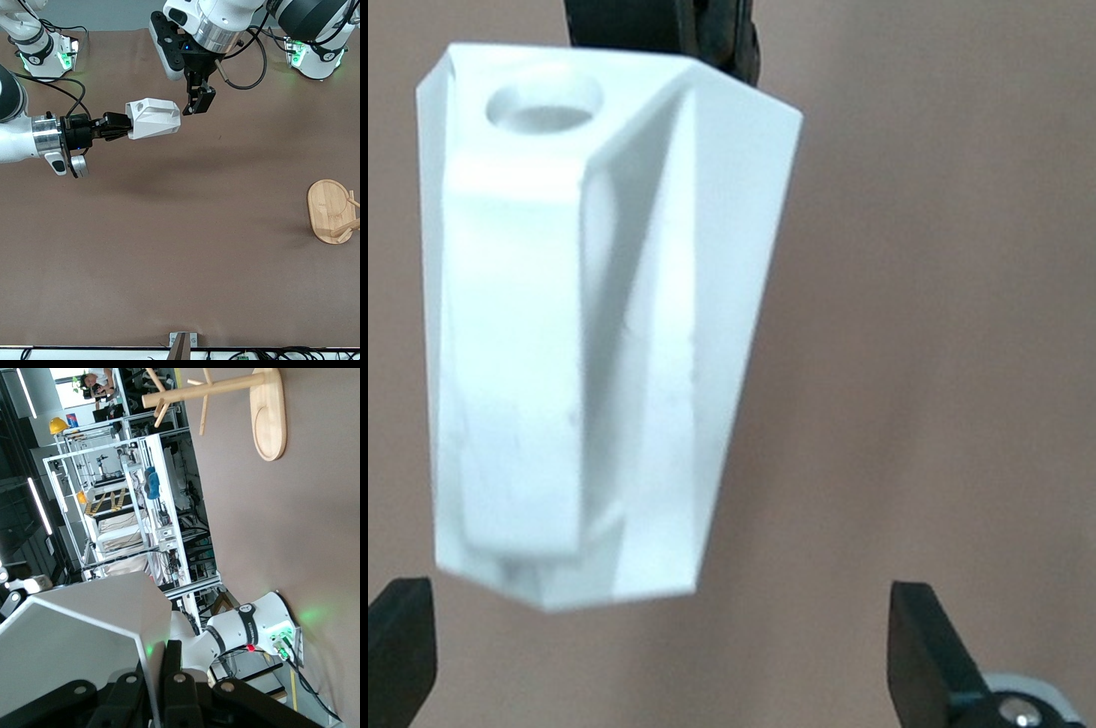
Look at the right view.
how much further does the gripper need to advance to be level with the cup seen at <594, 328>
0.8 centimeters.
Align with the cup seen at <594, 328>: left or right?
Left.
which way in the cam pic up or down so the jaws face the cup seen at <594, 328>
Up.
